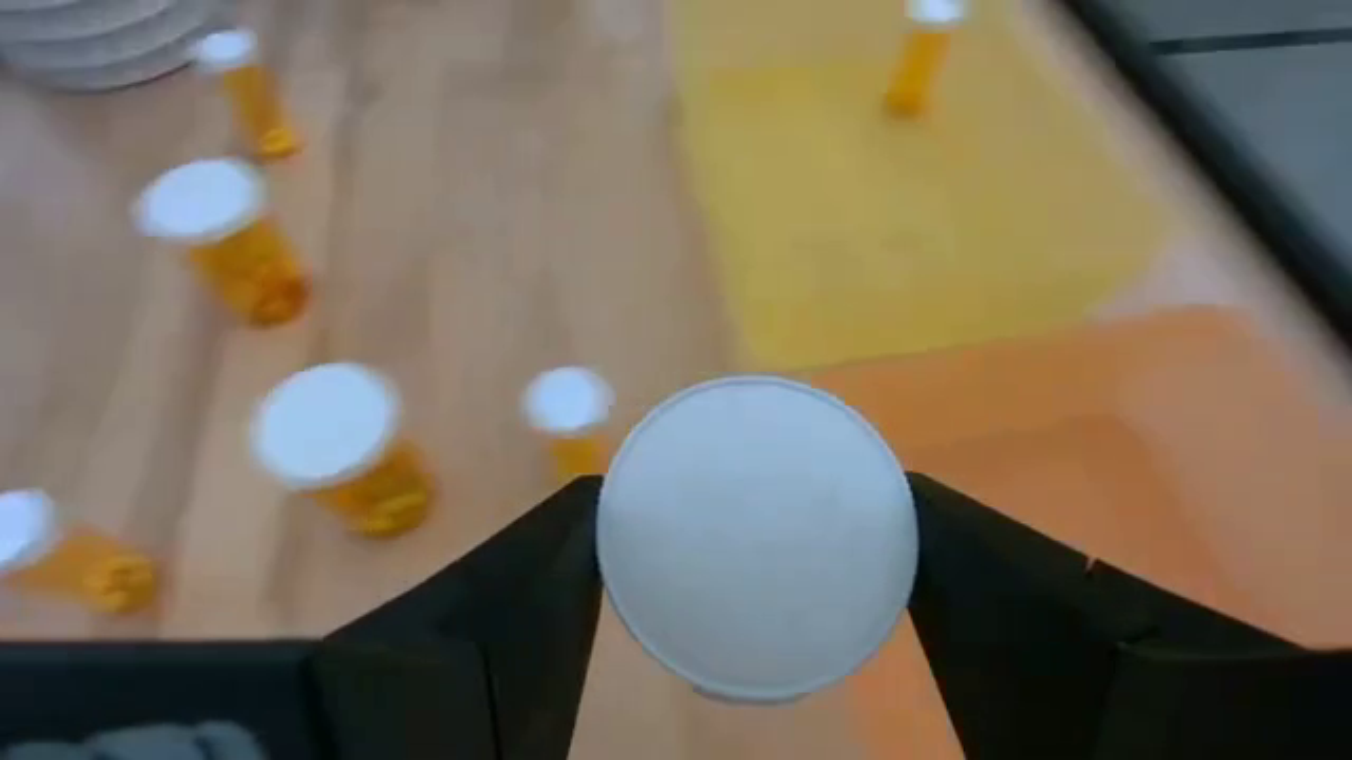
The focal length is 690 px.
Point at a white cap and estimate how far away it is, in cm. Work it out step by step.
Pixel: (755, 535)
Edge pixels: (758, 376), (758, 701)
Size in the image = 701 - 376 = 325 px
True size ~ 4.5 cm
Depth = focal length * true size / size in the image = 690 * 4.5 / 325 = 9.6 cm
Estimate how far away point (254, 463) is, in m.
0.288
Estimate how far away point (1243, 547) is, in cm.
27.5
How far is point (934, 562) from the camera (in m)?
0.090
